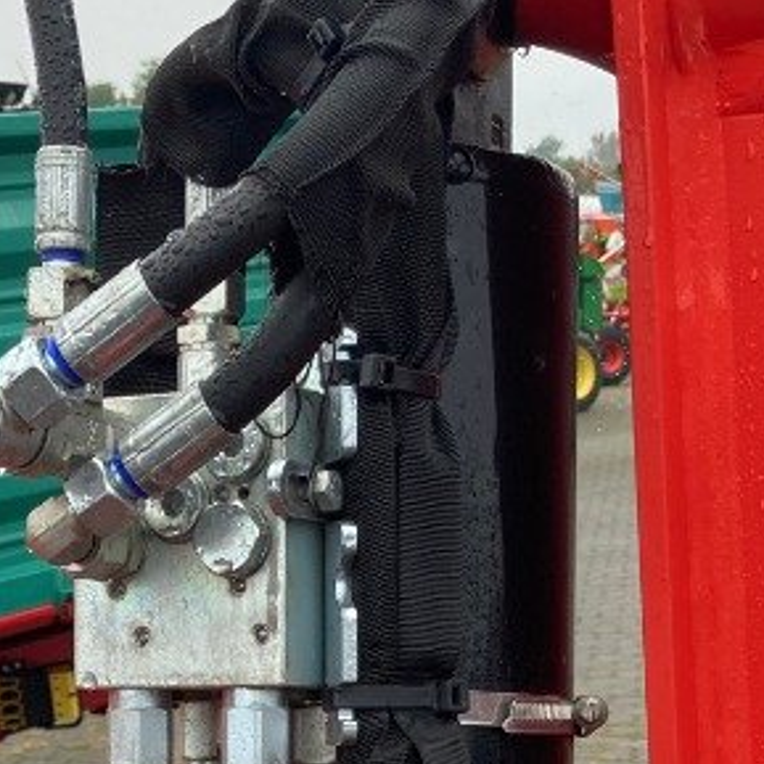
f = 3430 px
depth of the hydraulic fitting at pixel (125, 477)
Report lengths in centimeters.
118.4 centimeters
